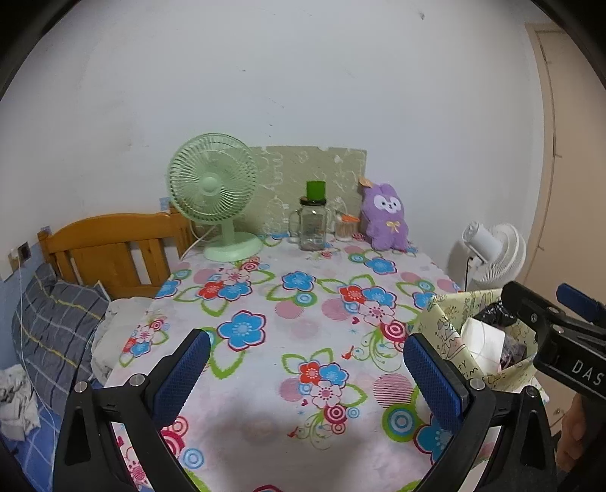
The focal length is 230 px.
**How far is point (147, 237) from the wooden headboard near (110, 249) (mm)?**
204 mm

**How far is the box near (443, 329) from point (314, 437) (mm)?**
200 mm

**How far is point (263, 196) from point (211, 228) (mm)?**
203 mm

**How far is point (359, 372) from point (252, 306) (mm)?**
230 mm

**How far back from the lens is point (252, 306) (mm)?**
427 mm

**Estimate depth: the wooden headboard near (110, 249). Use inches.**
26.1 in

